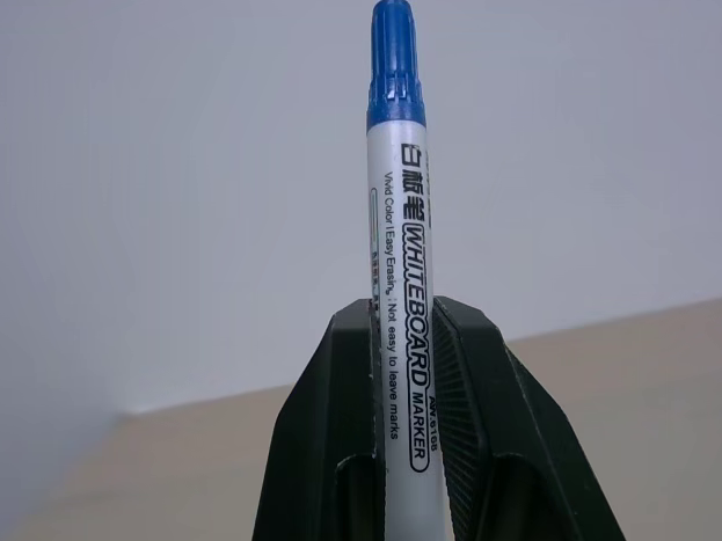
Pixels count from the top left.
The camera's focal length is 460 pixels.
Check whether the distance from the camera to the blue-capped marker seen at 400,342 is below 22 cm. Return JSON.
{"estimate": true}

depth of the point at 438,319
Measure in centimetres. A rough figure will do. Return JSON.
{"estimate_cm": 9}

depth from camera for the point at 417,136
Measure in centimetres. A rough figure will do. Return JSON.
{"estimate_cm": 10}

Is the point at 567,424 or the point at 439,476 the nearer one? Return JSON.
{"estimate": "point at 567,424"}

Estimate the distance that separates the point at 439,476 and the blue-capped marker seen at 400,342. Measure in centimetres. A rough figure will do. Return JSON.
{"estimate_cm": 3}

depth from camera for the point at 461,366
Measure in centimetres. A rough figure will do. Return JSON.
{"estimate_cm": 7}

